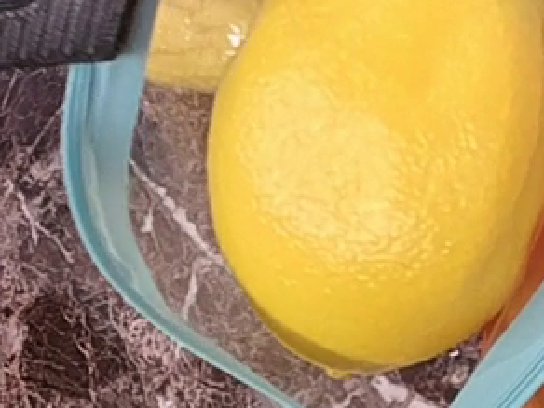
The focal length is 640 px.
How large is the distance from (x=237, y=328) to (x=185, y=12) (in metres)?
0.117

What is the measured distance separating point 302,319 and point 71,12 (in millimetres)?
59

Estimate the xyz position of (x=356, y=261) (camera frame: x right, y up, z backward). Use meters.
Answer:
(0.012, -0.008, -0.089)

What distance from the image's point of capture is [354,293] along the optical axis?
3.58 inches

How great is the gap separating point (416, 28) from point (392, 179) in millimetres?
22

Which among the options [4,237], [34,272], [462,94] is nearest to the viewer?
[462,94]

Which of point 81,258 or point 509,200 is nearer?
point 509,200

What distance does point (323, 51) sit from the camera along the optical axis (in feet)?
0.297

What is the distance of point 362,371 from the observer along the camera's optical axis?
104mm

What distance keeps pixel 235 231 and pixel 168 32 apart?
0.493ft

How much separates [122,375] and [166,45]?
13.3cm

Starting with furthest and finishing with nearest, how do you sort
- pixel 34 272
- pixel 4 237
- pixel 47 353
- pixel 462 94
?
pixel 4 237 → pixel 34 272 → pixel 47 353 → pixel 462 94

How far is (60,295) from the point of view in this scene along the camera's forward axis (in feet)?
0.981

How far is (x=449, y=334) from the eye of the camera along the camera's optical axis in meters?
0.093

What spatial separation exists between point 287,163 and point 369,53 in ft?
0.065

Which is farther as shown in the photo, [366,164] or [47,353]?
[47,353]

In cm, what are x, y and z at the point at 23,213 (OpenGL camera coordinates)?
(-14.2, -0.3, -34.7)

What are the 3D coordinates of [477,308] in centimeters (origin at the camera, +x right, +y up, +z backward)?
(3.1, -1.5, -9.1)

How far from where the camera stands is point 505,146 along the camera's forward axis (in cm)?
8.3

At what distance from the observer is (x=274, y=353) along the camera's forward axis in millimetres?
218

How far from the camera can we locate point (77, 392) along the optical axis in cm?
26.8

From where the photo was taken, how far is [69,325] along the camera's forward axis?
0.288 meters
